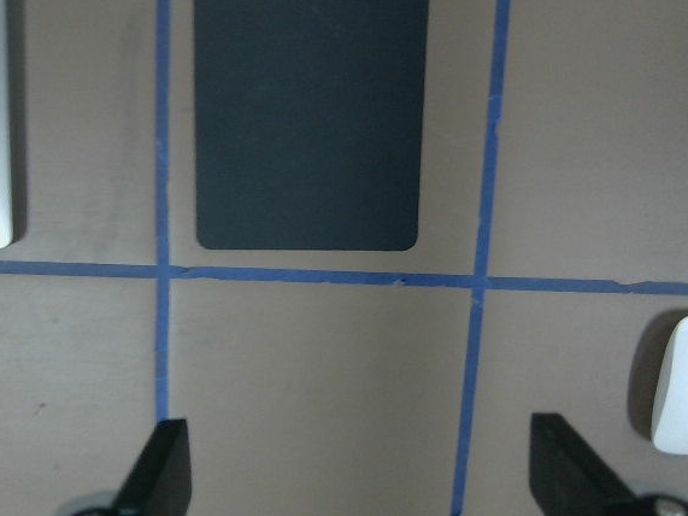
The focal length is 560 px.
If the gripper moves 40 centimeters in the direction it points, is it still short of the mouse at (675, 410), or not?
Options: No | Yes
No
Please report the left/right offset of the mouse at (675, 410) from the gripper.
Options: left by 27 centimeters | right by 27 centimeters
right by 27 centimeters
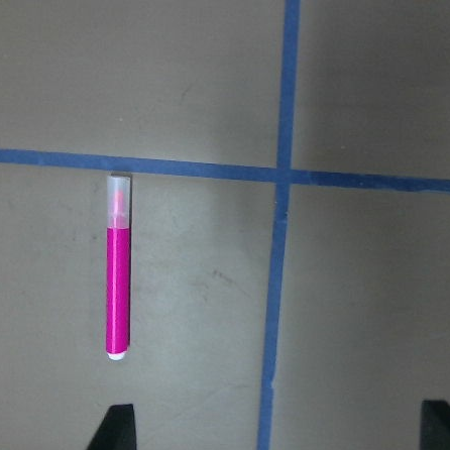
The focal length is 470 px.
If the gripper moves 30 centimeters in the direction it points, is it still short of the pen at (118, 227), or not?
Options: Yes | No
No
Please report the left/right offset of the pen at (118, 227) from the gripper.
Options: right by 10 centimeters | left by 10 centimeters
left by 10 centimeters
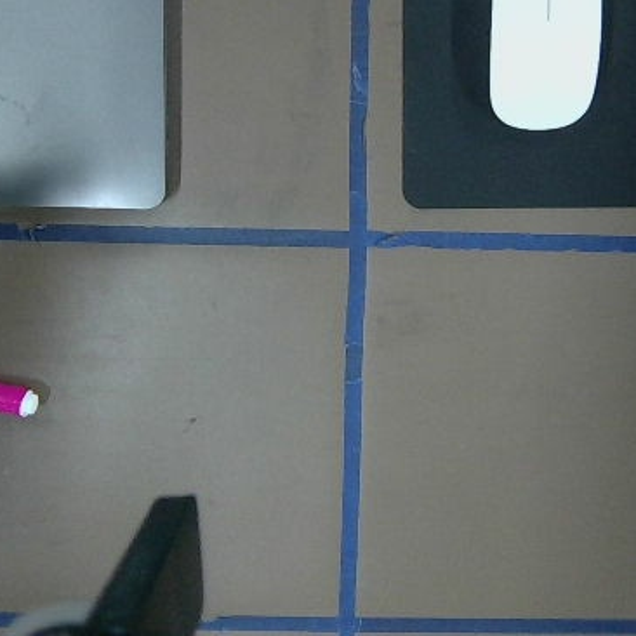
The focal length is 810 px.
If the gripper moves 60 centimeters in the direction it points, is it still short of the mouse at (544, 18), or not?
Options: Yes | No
No
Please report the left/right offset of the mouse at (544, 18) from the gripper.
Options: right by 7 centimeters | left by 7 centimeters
right by 7 centimeters
